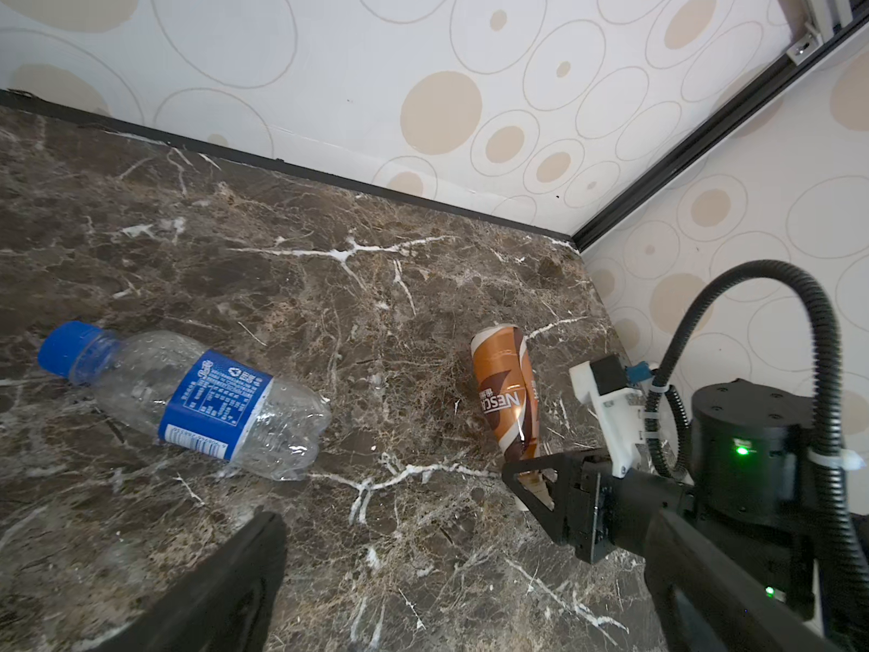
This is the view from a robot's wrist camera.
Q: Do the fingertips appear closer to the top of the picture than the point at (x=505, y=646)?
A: Yes.
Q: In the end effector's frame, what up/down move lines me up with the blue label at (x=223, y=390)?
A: Move 1.7 in down.
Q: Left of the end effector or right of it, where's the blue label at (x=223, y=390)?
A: Left for the blue label at (x=223, y=390).
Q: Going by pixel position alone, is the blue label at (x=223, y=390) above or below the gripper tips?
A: The blue label at (x=223, y=390) appears above the gripper tips in the 2D image.
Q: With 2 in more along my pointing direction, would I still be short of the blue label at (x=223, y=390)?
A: Yes
